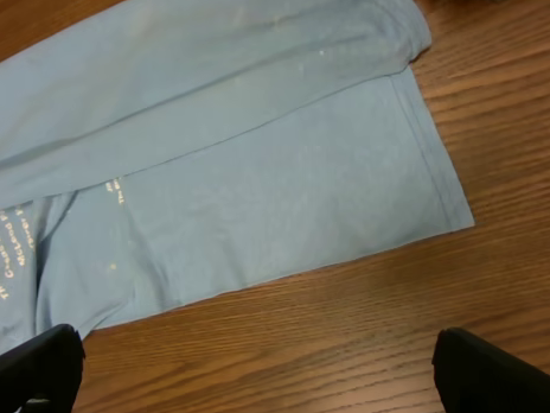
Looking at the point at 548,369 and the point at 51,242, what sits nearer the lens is the point at 548,369.
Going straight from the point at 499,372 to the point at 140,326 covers 32.4 cm.
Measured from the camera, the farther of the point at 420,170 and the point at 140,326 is the point at 140,326.
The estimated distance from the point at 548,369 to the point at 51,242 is 41.6 cm.
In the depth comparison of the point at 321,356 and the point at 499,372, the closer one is the point at 499,372.
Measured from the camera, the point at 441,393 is 9.4 cm away.
